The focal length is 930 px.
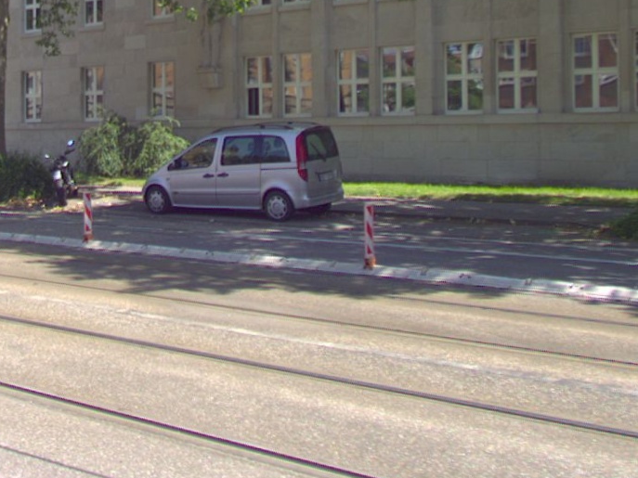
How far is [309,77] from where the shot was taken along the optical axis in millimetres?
35491

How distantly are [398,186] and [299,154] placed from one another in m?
8.40

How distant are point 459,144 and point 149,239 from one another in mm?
14384

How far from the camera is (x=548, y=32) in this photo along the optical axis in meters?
25.7

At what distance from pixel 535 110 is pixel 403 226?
33.3 ft

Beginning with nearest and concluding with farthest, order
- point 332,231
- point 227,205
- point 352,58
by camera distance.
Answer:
1. point 332,231
2. point 227,205
3. point 352,58

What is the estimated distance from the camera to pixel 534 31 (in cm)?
2613

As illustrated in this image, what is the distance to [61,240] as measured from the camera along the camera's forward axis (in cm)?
1372

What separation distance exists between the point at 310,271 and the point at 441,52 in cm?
1787

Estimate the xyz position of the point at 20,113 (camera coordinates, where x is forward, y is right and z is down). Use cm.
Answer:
(3508, -1157, -464)

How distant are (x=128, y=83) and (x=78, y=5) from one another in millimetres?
5418

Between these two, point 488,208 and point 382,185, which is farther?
point 382,185

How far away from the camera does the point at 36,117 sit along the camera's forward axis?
115 feet

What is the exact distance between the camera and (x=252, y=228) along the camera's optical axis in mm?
17809

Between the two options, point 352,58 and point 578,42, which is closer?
point 578,42

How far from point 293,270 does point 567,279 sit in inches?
112

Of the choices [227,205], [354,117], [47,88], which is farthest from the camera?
[47,88]

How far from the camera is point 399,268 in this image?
11.4 metres

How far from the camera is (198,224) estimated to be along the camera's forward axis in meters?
18.5

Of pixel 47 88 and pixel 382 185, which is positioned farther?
pixel 47 88

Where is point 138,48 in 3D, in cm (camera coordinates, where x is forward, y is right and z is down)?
(3195, -618, -645)

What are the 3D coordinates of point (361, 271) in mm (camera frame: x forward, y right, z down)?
(10458, 414, 326)

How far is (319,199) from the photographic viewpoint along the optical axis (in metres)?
18.1
